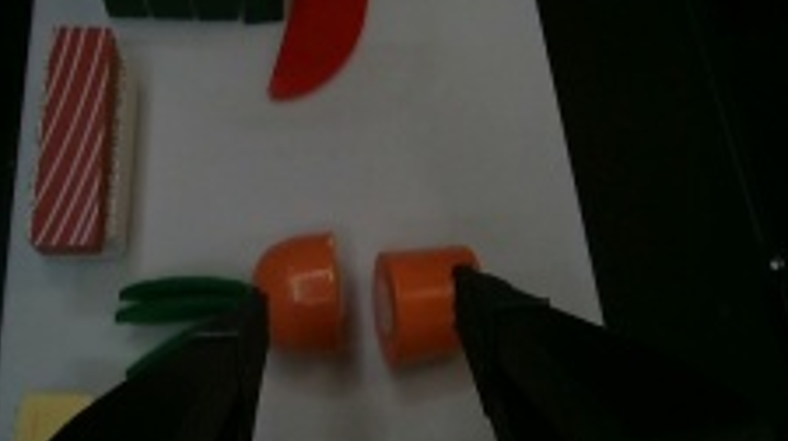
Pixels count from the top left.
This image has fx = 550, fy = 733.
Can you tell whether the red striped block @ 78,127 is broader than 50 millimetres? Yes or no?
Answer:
no
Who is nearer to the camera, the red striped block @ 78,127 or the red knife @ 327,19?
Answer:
the red striped block
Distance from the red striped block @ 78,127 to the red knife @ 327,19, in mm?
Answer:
about 131 millimetres
